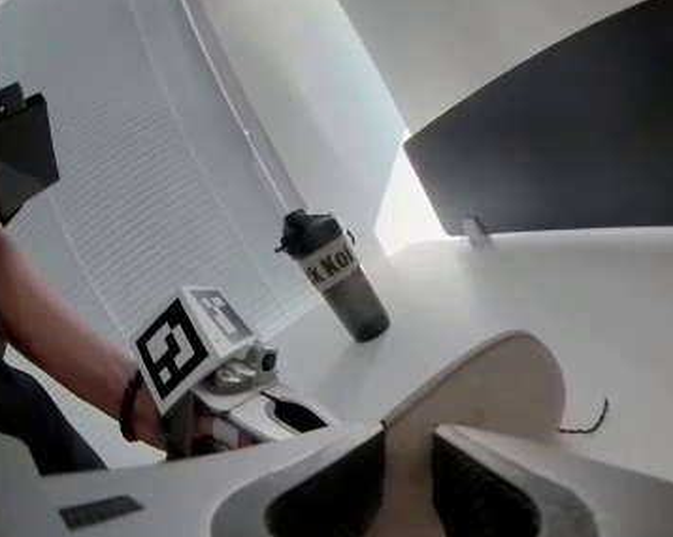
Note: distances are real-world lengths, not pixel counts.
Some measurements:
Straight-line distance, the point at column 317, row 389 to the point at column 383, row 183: 63.0cm.
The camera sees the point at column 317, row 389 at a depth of 38.0cm.
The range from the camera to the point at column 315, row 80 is 75.9cm.
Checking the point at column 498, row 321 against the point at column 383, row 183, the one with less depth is the point at column 498, row 321.
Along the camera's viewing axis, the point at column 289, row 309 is 81.5cm out.
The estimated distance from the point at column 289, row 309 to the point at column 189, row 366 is 64.3cm.
